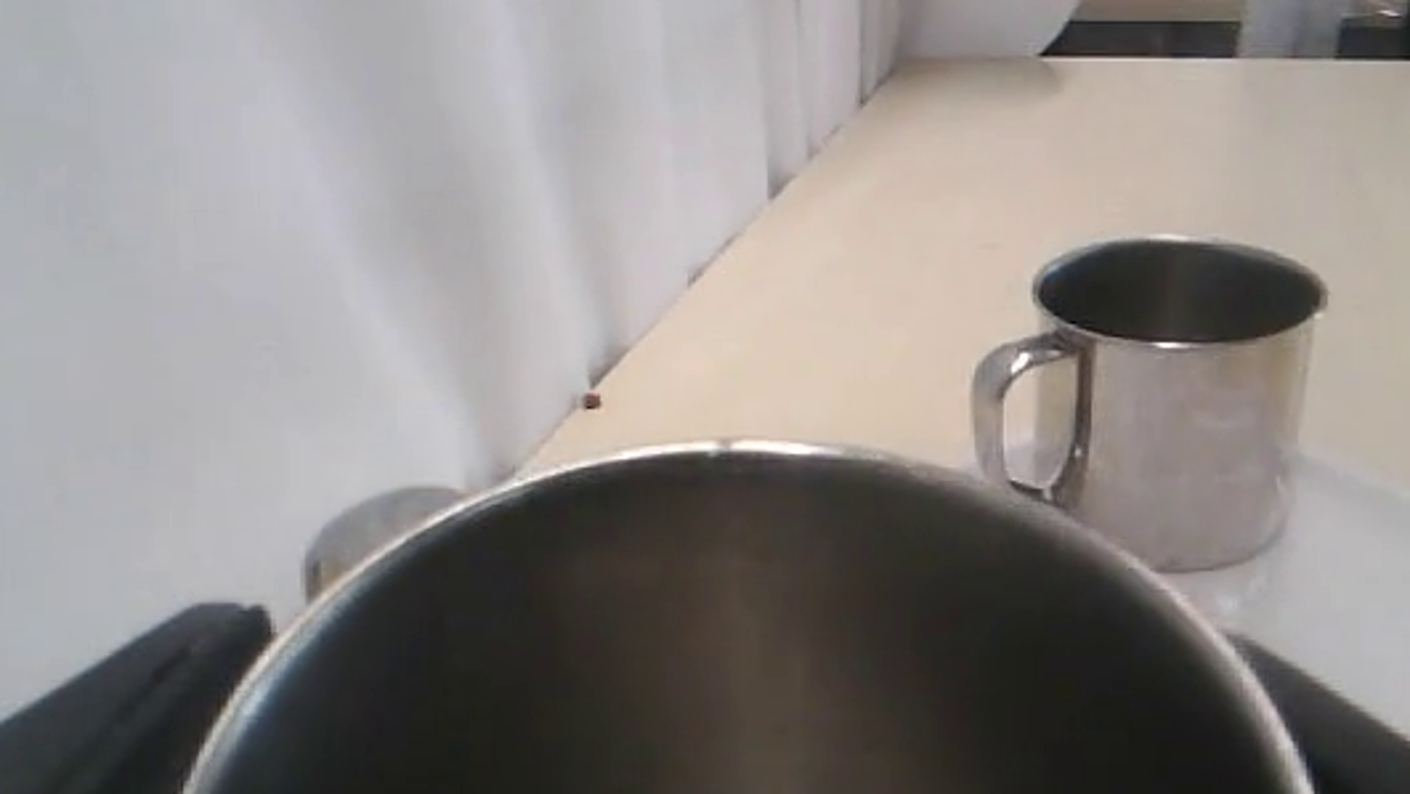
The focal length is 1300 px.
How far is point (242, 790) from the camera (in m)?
0.097
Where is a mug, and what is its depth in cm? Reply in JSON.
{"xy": [1156, 492], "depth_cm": 39.1}
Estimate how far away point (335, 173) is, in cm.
38.8
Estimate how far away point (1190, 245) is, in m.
0.429
